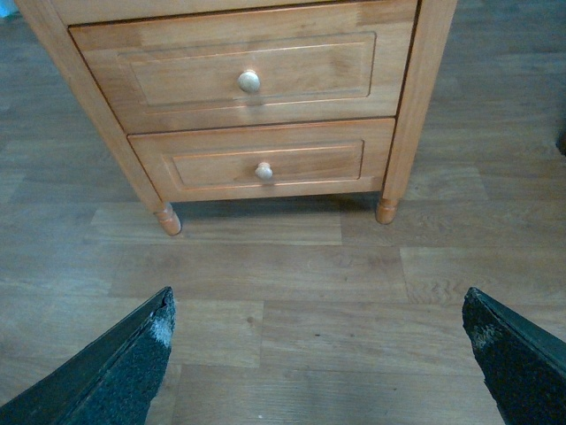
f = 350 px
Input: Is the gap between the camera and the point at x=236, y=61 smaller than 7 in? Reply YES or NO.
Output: NO
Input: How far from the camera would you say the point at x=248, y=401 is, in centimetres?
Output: 50.4 cm
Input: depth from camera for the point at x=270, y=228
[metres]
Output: 0.683 m
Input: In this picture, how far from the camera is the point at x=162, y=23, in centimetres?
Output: 36.8 cm
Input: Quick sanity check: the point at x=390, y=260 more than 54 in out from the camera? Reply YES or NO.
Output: NO
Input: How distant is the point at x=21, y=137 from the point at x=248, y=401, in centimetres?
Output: 92.2 cm
